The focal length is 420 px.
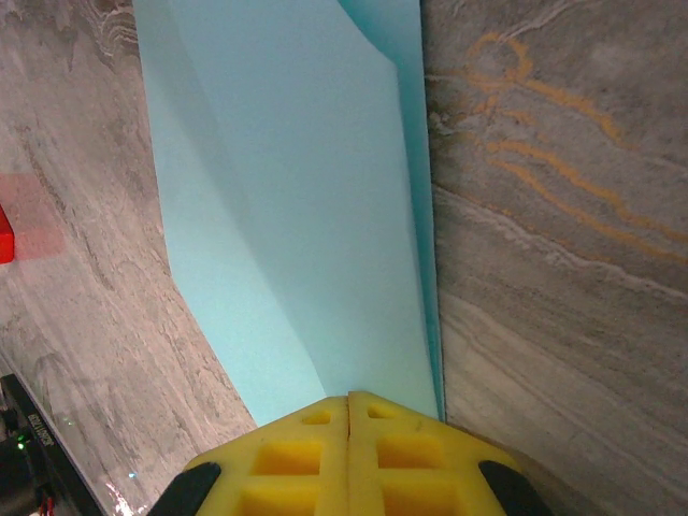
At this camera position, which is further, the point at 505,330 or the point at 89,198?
the point at 89,198

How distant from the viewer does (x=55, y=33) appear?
6.51 inches

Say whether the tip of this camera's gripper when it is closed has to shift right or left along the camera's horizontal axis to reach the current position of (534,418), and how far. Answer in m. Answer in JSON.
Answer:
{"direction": "right", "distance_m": 0.030}

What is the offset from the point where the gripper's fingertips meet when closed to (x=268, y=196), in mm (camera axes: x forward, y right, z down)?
(6, -19, -50)

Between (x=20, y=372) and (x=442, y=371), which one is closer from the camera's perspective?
(x=442, y=371)

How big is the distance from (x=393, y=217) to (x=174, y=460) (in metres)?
0.16

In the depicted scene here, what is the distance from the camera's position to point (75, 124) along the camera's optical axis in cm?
17.0

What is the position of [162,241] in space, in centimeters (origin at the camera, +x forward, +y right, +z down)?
(14.1, -6.2, -0.6)

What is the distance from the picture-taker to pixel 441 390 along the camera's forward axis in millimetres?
79

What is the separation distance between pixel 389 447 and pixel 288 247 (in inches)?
1.90

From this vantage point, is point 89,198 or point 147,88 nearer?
point 147,88

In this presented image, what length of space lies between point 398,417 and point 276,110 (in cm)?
6.8

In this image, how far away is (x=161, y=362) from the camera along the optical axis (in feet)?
0.53

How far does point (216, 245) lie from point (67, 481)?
0.949 feet

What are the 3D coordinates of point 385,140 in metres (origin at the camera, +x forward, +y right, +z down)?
(0.072, 0.007, -0.020)

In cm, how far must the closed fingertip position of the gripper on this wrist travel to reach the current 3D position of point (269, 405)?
3.4

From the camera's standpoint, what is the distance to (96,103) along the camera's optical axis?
154 millimetres

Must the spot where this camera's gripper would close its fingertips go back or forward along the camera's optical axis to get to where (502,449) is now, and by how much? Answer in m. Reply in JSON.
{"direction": "back", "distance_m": 0.020}

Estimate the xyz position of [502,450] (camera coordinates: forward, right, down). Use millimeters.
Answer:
(73, 28, 34)

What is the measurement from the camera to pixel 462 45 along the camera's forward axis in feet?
0.21

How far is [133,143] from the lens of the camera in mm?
141

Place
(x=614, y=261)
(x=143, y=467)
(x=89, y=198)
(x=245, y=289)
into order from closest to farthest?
1. (x=614, y=261)
2. (x=245, y=289)
3. (x=89, y=198)
4. (x=143, y=467)

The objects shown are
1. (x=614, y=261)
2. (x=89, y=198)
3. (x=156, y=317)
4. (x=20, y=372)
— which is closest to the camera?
(x=614, y=261)

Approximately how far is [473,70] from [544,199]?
2.2 cm

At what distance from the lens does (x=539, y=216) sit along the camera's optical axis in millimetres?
62

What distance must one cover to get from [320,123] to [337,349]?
0.05 m

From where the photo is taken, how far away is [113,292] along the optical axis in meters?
0.18
